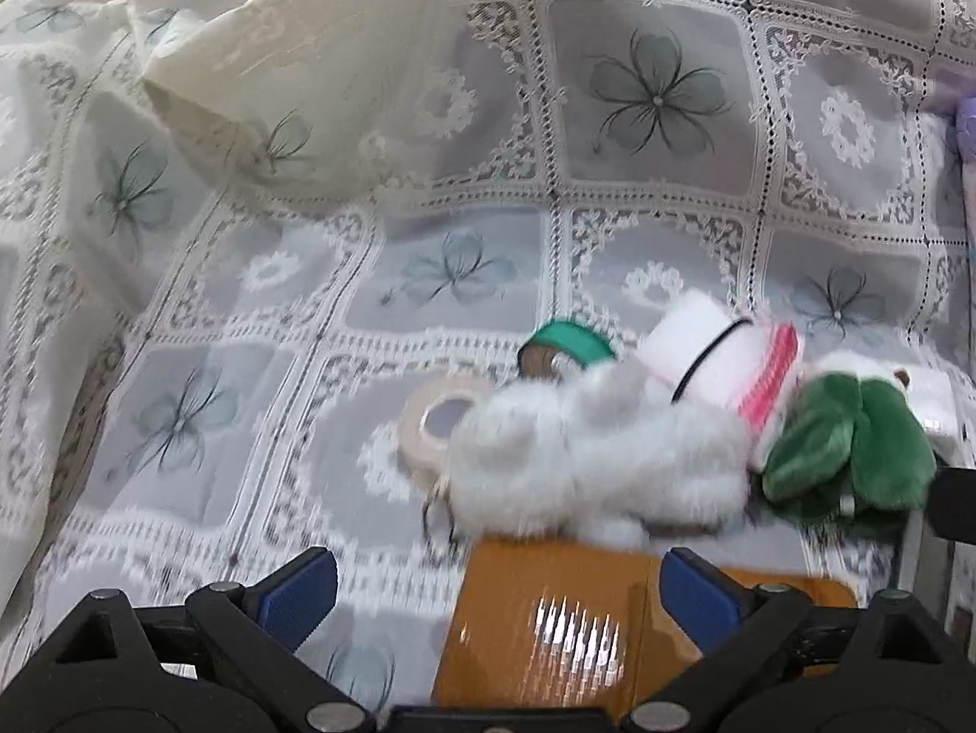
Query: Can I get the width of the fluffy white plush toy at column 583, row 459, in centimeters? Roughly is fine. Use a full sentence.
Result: The physical width of the fluffy white plush toy at column 583, row 459 comes out to 7 centimeters.
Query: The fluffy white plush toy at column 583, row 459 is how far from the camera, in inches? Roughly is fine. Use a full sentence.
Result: From the lens, the fluffy white plush toy at column 583, row 459 is about 7 inches away.
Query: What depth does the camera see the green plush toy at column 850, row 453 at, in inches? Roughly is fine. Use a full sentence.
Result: The camera is separated from the green plush toy at column 850, row 453 by 7 inches.
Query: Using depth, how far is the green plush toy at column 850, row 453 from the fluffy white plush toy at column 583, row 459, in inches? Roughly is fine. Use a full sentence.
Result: The direct distance between the green plush toy at column 850, row 453 and the fluffy white plush toy at column 583, row 459 works out to 4 inches.
